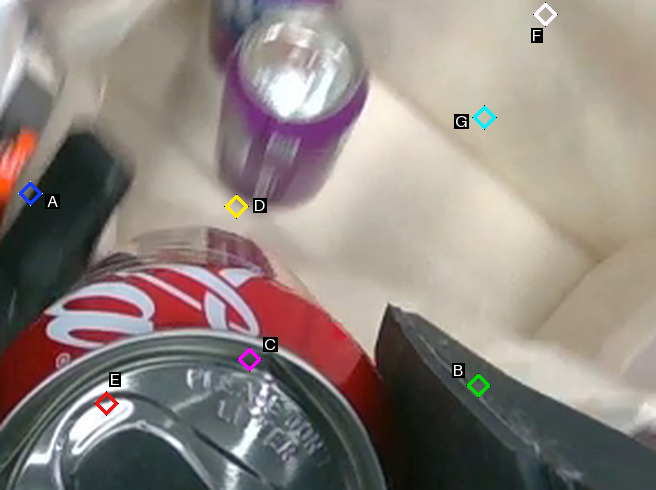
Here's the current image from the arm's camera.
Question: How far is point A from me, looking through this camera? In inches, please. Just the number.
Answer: 9.4

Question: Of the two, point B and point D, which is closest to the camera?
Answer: point B

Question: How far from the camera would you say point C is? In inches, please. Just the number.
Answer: 4.2

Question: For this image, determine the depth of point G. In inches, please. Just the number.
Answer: 19.1

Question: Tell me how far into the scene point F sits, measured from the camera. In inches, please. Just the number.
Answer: 16.3

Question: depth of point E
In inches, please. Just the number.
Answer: 3.8

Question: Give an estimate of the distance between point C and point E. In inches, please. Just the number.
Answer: 0.7

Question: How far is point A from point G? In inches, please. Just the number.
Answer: 11.9

